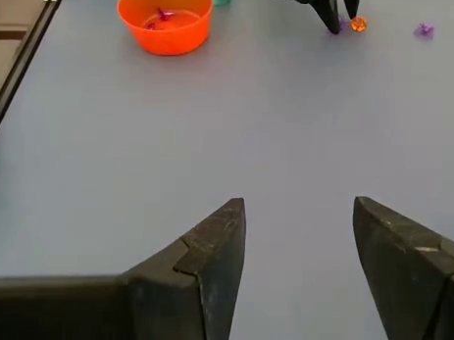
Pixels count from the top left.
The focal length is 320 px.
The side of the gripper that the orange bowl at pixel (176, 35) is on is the left.
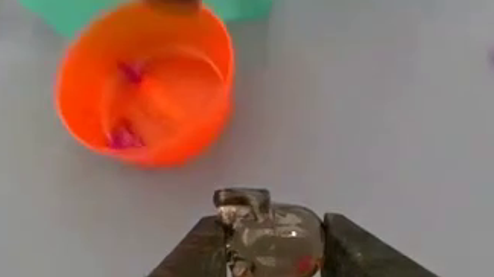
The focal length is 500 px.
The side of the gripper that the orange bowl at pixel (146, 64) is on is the left.
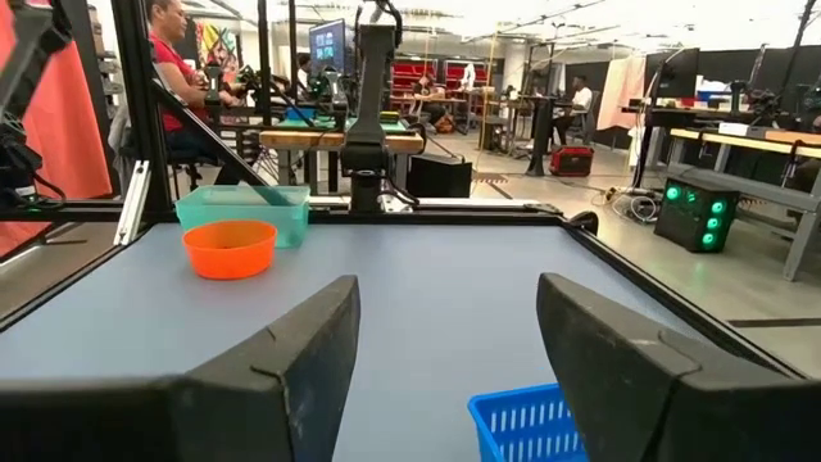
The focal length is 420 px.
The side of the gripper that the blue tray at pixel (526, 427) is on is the right.
